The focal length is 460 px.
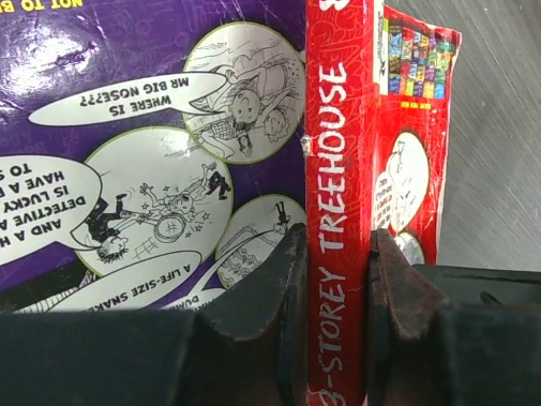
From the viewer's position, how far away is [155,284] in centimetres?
14.1

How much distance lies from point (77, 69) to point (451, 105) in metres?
0.196

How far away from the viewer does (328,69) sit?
0.358ft

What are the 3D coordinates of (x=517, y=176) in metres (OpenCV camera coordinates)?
(0.175, -0.019, 0.305)

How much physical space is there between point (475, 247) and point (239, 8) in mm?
228

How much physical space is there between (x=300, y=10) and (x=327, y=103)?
0.152ft

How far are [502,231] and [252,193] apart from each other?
0.760ft

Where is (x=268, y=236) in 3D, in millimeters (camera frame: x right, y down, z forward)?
(0, 11, 157)

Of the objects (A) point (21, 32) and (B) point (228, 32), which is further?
(B) point (228, 32)

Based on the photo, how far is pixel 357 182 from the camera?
11.1 centimetres

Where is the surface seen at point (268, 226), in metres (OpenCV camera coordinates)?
(0.000, 0.008, 0.156)

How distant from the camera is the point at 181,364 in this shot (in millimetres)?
36

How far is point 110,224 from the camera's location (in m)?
0.131

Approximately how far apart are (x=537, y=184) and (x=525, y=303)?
7.37 inches

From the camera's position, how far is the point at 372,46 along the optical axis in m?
0.106

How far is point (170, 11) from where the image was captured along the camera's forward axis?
0.124m

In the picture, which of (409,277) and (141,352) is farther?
(409,277)

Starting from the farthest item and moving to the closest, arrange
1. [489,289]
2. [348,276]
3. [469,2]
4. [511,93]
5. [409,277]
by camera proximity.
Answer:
1. [511,93]
2. [469,2]
3. [489,289]
4. [348,276]
5. [409,277]

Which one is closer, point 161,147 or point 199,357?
point 199,357

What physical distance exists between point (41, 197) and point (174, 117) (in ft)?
0.124

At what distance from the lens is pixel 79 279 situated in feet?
0.428

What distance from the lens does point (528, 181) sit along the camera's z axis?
31.7 centimetres

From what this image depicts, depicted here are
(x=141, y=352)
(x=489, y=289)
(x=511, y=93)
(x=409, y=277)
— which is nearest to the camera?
(x=141, y=352)
